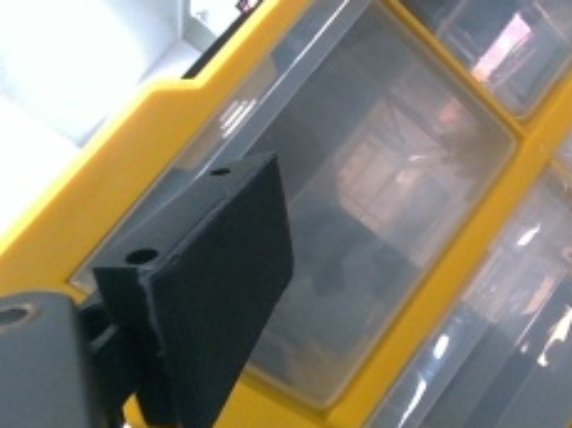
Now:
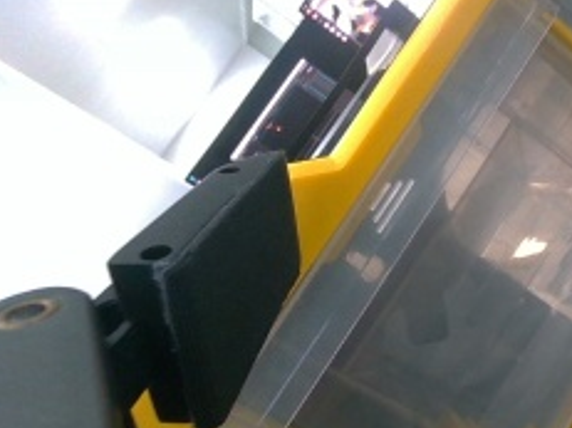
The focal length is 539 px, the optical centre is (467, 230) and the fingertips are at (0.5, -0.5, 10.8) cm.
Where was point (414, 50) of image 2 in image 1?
[269, 4]
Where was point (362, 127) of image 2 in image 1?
[220, 58]
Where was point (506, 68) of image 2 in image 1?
[337, 22]
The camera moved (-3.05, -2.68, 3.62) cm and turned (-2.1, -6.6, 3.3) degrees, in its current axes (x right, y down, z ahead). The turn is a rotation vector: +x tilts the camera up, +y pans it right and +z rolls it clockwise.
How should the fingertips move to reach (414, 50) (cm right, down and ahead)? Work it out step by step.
Same point in image 1: (269, 4)
Lens distortion: small
With the camera's turn undone = (269, 4) rotated by (2.1, 6.6, -3.3) degrees = (322, -1)
Shift in x = 322 - 414 = -92 px
Pixels from centre = 322 - 467 = -145 px
Depth = (focal length · move right - pixels from centre · move ahead) / shift = (539 · (-3.05) - (-145) · 3.62) / (-92) = (-1643.95 - (-524.9)) / (-92) = -1119.05 / (-92) = 12.2 cm
Right of the camera = (x - centre x) · depth / focal length = (414 - 467) · 12.2 / 539 = -1.2 cm
Down from the camera = (y - centre y) · depth / focal length = (50 - 230) · 12.2 / 539 = -4.1 cm
From the fingertips = (right, down, depth) - fingertips = (-1.2, -4.1, 12.2) - (0.5, -0.5, 10.8) = (-1.7, -3.6, 1.4) cm
Between the fingers? no
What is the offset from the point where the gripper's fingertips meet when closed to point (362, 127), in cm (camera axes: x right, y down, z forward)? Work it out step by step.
Same point in image 1: (220, 58)
Lens distortion: small
With the camera's turn undone = (220, 58) rotated by (2.1, 6.6, -3.3) degrees = (280, 57)
Shift in x = 280 - 362 = -82 px
Pixels from centre = 280 - 467 = -187 px
Depth = (focal length · move right - pixels from centre · move ahead) / shift = (539 · (-3.05) - (-187) · 3.62) / (-82) = (-1643.95 - (-676.94)) / (-82) = -967.01 / (-82) = 11.8 cm
Right of the camera = (x - centre x) · depth / focal length = (362 - 467) · 11.8 / 539 = -2.3 cm
Down from the camera = (y - centre y) · depth / focal length = (127 - 230) · 11.8 / 539 = -2.3 cm
From the fingertips = (right, down, depth) - fingertips = (-2.3, -2.3, 11.8) - (0.5, -0.5, 10.8) = (-2.8, -1.8, 1.0) cm
Between the fingers? maybe
